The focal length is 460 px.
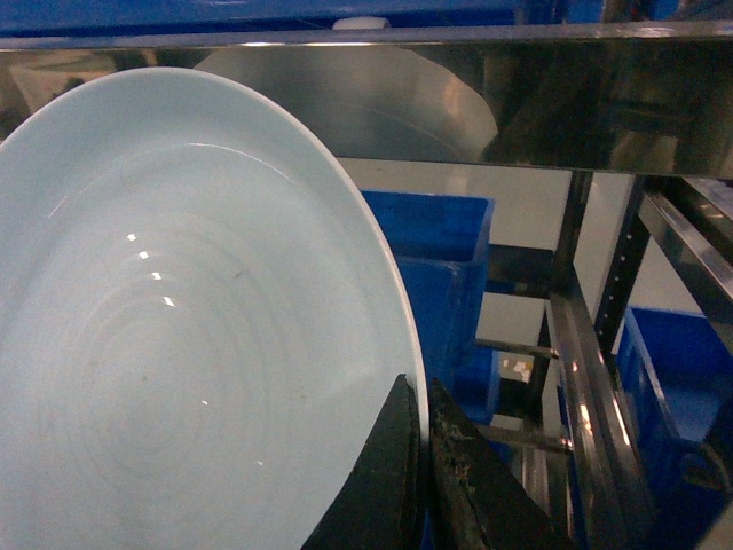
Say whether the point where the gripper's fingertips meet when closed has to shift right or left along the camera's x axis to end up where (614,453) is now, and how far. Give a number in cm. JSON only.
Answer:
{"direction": "right", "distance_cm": 25.5}

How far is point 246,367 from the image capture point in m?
0.12

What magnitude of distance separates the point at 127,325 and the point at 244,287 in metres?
0.04

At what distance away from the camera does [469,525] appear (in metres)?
0.07

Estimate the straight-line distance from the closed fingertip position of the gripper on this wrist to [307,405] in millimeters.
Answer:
31

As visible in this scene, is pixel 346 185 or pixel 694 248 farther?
pixel 694 248

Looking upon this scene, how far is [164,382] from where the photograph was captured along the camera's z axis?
0.13 meters

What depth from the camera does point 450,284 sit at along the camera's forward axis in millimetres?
552

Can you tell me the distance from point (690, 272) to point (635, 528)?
0.32 meters

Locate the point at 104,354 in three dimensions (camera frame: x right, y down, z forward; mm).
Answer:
(-84, 21, 141)

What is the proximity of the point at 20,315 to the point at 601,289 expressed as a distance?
98.2 centimetres

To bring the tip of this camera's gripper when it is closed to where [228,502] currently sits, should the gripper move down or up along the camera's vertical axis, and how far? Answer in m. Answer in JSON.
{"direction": "down", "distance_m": 0.033}

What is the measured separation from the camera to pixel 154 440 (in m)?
0.13

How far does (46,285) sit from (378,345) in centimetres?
12.1

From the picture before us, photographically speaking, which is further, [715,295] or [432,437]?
[715,295]

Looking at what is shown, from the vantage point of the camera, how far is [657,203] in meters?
0.76

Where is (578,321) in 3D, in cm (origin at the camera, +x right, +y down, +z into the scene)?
(35.0, 6.1, 78.5)

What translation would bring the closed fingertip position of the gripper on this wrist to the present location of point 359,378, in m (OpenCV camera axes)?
(-0.013, -0.002, 0.004)

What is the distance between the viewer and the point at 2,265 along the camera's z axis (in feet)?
0.48

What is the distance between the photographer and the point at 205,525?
0.392 feet

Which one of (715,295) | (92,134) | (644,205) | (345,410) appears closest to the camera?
(345,410)

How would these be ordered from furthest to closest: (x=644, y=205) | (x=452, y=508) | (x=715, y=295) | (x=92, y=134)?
1. (x=644, y=205)
2. (x=715, y=295)
3. (x=92, y=134)
4. (x=452, y=508)

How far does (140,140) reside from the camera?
0.14m

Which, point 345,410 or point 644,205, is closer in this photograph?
point 345,410

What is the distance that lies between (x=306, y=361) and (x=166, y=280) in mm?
52

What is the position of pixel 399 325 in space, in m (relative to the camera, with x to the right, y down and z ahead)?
(0.005, 0.008, 0.091)

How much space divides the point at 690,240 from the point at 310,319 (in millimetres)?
663
